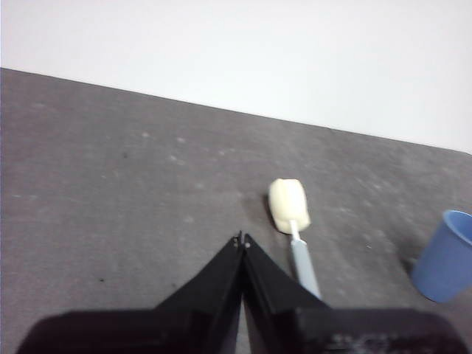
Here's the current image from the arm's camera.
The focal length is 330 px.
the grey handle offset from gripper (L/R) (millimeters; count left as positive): -77
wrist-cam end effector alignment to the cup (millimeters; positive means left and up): (-258, -196)
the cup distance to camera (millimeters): 434
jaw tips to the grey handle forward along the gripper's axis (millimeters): 222
